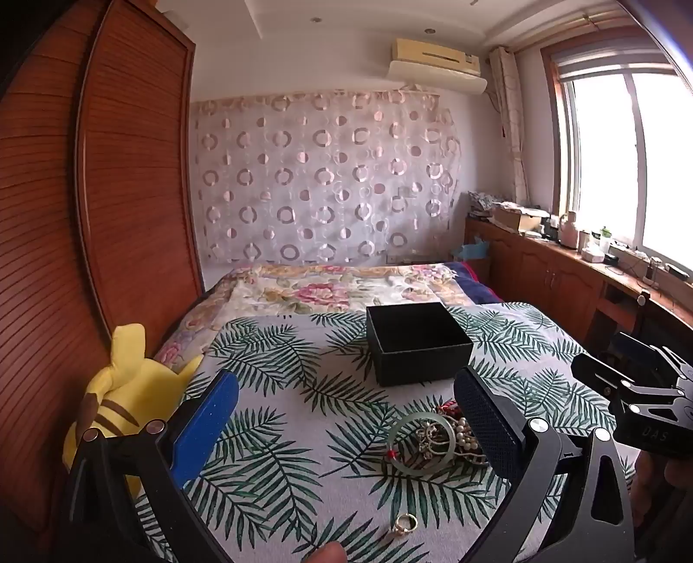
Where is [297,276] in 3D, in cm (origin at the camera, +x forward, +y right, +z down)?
(148.0, -27.4, -10.3)

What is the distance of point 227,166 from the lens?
185.6 cm

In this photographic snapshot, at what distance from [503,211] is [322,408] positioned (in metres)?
1.987

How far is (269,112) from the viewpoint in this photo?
1722 mm

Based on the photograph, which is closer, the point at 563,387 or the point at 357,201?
the point at 563,387

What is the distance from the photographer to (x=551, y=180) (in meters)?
1.467

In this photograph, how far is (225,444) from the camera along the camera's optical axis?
243 mm

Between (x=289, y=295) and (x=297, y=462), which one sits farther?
(x=289, y=295)

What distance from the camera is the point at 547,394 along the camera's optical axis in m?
0.280

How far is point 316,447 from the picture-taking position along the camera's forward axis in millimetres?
250

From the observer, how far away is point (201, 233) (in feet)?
6.715

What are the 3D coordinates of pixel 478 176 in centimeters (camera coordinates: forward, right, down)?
(206.0, 122.0, -108.4)

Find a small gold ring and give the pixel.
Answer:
(405, 524)

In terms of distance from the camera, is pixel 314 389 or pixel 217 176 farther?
pixel 217 176

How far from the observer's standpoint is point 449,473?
20.9 cm

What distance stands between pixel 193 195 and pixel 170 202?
116.5cm

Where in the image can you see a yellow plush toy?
[121,402]

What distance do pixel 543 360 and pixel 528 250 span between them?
1.465 meters

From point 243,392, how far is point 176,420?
0.282 m
